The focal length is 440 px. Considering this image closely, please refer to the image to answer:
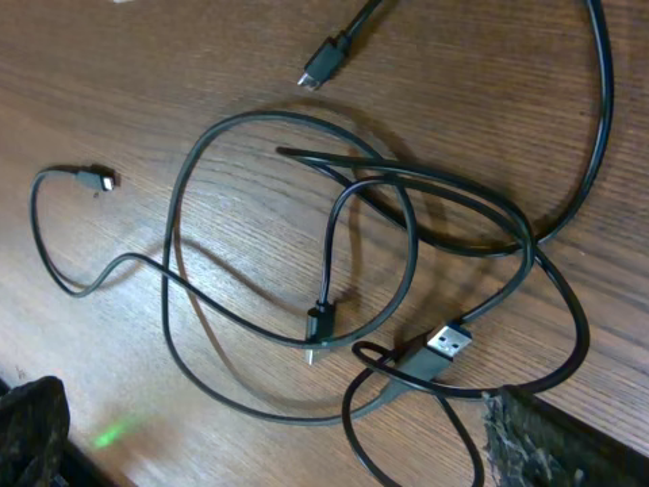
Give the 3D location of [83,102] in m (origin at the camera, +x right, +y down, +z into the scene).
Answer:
(-0.152, -0.089, 0.262)

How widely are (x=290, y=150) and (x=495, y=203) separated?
0.288 ft

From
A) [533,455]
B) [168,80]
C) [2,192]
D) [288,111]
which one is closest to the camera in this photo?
[533,455]

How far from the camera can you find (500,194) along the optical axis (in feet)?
0.535

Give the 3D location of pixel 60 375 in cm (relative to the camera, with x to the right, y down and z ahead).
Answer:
(-23.7, 11.9, 37.1)

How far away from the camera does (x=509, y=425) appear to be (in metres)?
0.091

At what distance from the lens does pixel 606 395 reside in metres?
0.164

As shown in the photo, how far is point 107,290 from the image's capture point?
11.84 inches

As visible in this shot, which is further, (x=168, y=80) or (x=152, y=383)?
(x=152, y=383)

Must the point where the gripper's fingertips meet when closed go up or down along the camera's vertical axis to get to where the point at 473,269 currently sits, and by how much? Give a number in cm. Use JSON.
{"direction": "up", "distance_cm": 2.5}

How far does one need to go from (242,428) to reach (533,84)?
0.234m

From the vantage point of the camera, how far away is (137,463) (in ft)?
1.124

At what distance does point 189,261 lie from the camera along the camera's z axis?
0.825 ft

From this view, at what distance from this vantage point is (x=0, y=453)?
0.221 ft

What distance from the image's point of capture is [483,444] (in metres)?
0.192

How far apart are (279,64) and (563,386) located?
0.171 m

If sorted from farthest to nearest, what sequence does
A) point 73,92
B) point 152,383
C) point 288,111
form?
point 152,383 > point 73,92 > point 288,111

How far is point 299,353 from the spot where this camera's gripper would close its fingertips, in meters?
0.136

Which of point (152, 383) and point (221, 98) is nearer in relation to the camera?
point (221, 98)

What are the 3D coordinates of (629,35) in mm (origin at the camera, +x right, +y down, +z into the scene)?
(88, -61, 136)

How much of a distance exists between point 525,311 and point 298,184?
0.106m

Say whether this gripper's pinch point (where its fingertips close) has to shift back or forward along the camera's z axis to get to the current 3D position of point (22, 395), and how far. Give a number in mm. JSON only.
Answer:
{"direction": "back", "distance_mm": 20}

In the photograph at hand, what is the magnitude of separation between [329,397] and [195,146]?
0.146 m

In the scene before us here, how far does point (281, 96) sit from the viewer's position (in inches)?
7.67

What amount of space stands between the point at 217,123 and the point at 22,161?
0.206 m

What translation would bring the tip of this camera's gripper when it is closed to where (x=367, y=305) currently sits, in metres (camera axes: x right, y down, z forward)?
(0.028, -0.007, 0.107)

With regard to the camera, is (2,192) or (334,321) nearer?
(334,321)
